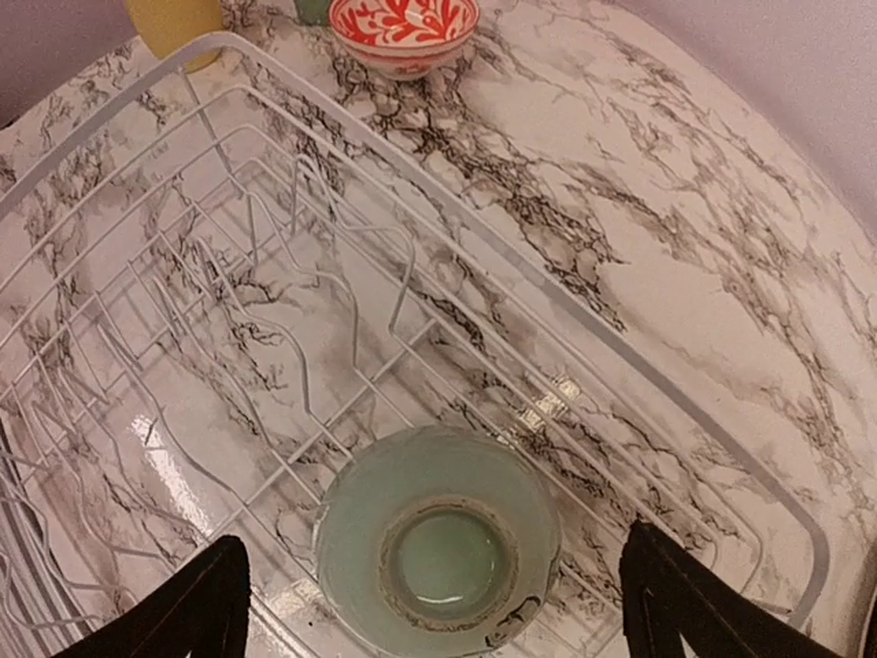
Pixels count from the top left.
Query: Robot, how far are your fingertips from the bowl at x=409, y=33 (inches)? Reply in plain English.
Result: 15.6 inches from the fingertips.
